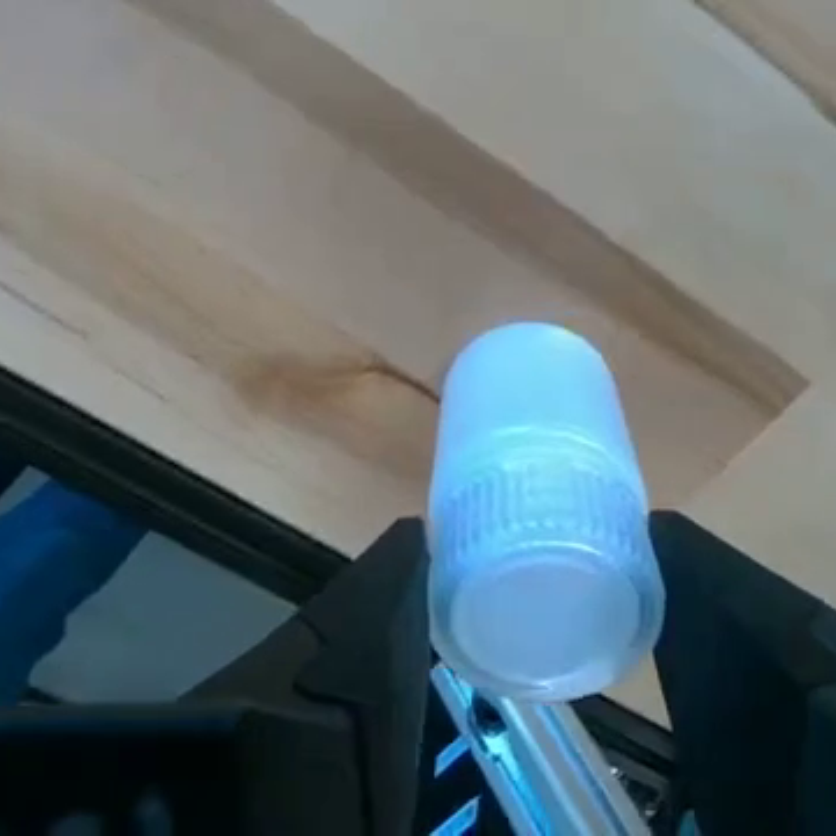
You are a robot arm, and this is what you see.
**The white-capped translucent plastic bottle — how wide is it in reality?
A. 0.4 inches
B. 1.1 inches
C. 0.6 inches**
B

**What's the range from the camera to the white-capped translucent plastic bottle?
A. 5.2 inches
B. 11.4 inches
C. 7.7 inches
D. 3.5 inches**
D

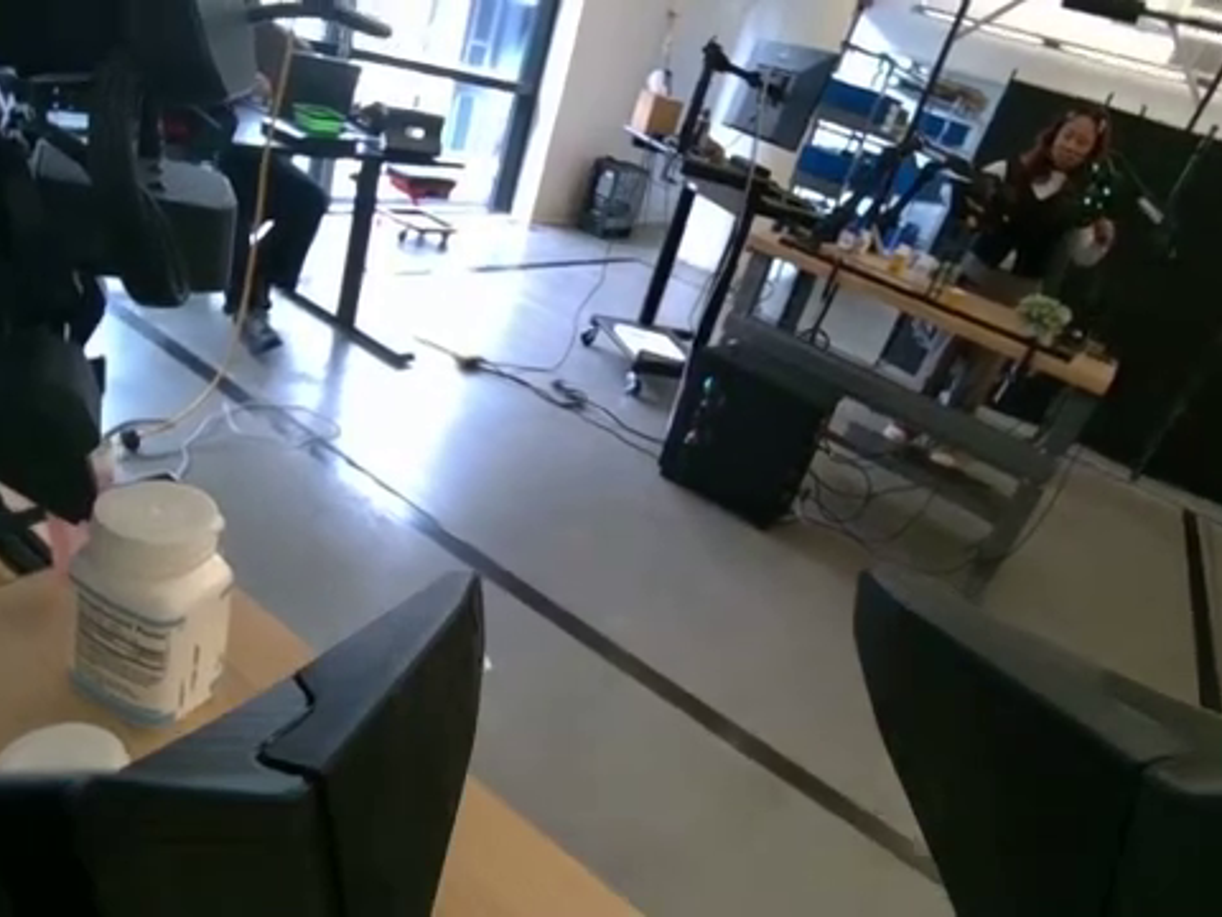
**What's the range from the camera to the white bottle?
A. 19.5 inches
B. 3.5 inches
C. 6.3 inches
D. 11.1 inches**
D

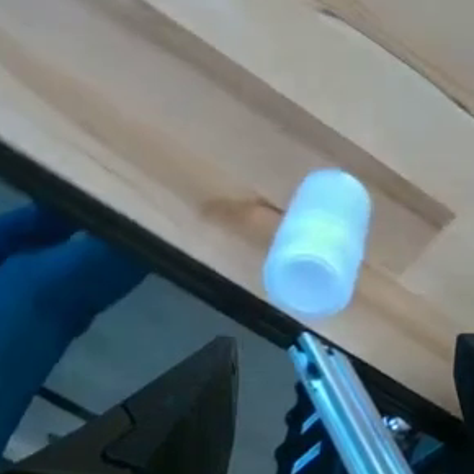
**What's the range from the camera to the white-capped translucent plastic bottle?
A. 6.8 inches
B. 10.2 inches
C. 4.5 inches
D. 3.0 inches**
A

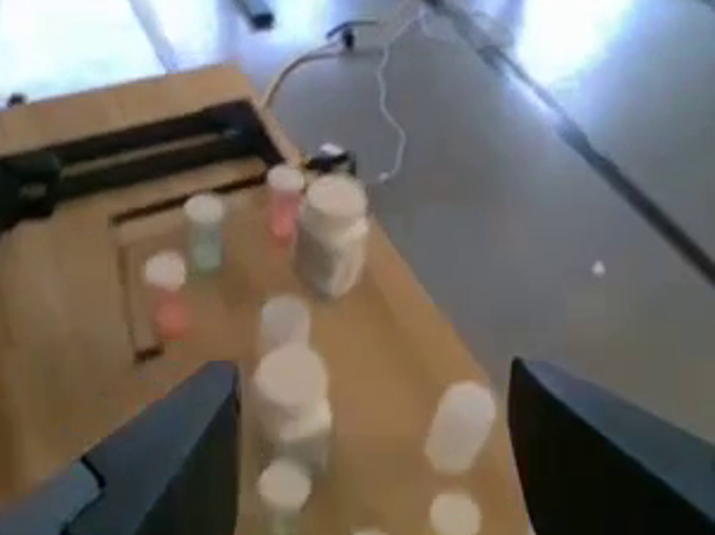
**What's the range from the camera to the white bottle near column 333, row 216?
A. 41.6 inches
B. 84.4 inches
C. 171.0 inches
D. 20.5 inches**
D

